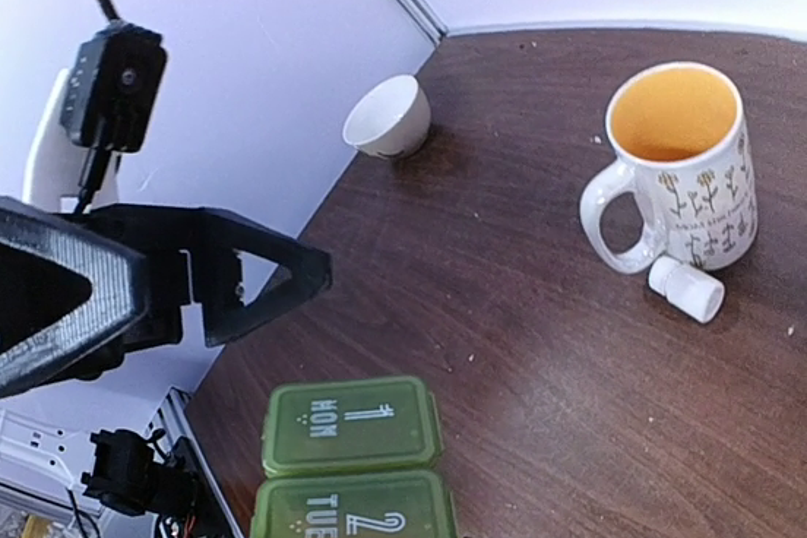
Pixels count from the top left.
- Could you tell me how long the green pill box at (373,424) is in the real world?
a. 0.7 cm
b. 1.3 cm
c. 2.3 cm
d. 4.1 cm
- d
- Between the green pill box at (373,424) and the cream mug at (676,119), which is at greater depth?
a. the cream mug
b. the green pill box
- a
